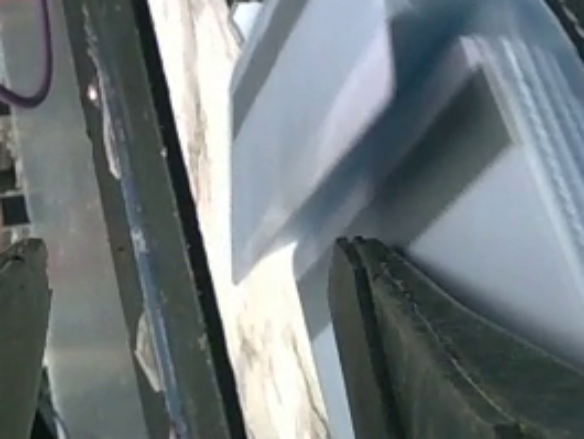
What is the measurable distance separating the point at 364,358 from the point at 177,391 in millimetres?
252

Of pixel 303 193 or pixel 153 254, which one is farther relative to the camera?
pixel 153 254

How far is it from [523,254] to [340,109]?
1.39 inches

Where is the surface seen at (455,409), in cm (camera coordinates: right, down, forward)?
(1.4, 1.7, 8.0)

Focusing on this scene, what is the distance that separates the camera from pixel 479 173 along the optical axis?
0.397 feet

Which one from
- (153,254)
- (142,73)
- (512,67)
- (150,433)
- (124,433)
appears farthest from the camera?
(124,433)

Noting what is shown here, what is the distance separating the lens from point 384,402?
0.11 m

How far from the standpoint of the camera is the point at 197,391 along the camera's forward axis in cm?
34.0

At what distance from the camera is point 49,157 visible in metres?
0.63

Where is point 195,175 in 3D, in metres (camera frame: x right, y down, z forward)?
(-0.033, -0.015, 0.295)

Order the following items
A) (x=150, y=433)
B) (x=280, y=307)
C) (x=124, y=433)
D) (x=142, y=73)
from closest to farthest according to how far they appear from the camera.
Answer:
(x=280, y=307)
(x=142, y=73)
(x=150, y=433)
(x=124, y=433)

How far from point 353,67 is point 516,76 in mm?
25

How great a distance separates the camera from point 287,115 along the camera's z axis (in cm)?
15.8

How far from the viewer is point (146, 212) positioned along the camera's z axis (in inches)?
14.88

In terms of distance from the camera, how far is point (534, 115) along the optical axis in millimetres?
111

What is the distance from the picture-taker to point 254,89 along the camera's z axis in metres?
0.18

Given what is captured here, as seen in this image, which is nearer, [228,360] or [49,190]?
[228,360]

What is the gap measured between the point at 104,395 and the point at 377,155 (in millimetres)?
429

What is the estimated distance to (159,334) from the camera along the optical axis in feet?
1.23

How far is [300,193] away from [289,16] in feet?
0.12

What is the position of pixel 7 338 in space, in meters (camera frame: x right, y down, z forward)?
(-0.038, 0.016, 0.115)

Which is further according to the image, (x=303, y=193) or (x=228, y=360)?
(x=228, y=360)

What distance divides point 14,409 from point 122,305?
32.3 centimetres
